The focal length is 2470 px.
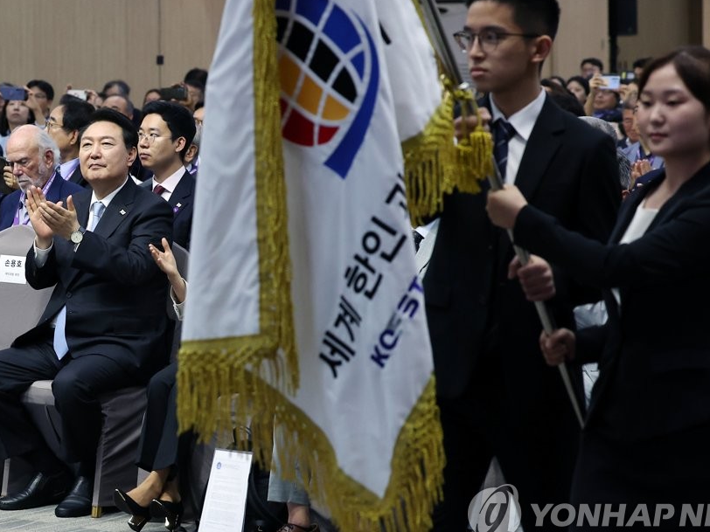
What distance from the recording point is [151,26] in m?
28.9

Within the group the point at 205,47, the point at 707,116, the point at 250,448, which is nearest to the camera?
the point at 707,116

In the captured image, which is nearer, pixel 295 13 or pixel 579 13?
pixel 295 13

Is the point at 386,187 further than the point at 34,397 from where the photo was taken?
No

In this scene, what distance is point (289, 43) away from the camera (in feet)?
15.7

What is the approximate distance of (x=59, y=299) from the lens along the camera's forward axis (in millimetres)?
10169

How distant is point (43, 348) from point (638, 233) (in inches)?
228

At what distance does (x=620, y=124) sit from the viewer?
59.0ft

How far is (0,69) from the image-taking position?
2695cm

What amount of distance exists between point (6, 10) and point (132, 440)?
17692 mm

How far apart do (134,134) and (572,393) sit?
591 cm

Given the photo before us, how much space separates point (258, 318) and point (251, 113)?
39 centimetres

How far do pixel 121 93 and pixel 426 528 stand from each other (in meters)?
19.0

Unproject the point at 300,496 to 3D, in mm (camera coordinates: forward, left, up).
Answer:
(8539, 189, -798)

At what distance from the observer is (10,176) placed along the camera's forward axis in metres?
13.4

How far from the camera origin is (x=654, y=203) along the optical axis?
190 inches

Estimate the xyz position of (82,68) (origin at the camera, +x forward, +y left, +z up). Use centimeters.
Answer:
(2796, 309, 224)

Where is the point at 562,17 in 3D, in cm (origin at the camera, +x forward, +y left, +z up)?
(3135, -264, 316)

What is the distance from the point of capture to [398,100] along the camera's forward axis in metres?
5.01

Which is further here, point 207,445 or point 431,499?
point 207,445

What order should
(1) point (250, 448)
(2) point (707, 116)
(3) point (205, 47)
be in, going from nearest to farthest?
1. (2) point (707, 116)
2. (1) point (250, 448)
3. (3) point (205, 47)

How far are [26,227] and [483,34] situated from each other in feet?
19.0

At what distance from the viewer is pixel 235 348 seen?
4.54m
